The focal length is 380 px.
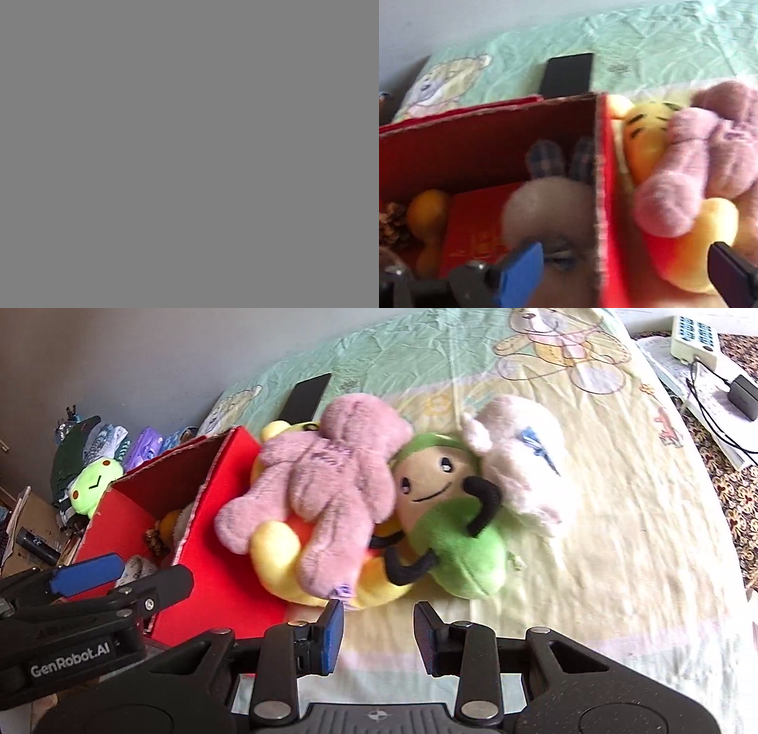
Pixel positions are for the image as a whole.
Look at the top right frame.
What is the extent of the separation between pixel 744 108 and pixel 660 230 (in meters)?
0.117

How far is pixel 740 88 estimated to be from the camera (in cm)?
25.5

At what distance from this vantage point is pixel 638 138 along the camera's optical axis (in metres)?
0.269

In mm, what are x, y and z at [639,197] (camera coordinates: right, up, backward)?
(41, -26, -217)

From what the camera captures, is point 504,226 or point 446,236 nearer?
point 504,226

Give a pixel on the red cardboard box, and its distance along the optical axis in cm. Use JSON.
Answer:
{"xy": [607, 224], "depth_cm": 21.1}

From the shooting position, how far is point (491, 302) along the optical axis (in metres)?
0.082

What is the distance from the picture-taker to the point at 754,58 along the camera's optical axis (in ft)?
1.520

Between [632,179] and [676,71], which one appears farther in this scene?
[676,71]

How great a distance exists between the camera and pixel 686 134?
0.788 ft

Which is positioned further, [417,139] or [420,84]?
[420,84]

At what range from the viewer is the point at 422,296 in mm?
90

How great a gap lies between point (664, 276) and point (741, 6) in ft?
1.722

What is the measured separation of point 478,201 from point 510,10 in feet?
1.421

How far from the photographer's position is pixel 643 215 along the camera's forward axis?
0.693 ft

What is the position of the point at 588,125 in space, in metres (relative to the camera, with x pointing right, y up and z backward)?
(0.016, 0.023, -0.300)

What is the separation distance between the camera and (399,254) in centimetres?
36.9

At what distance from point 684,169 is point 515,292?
150 millimetres
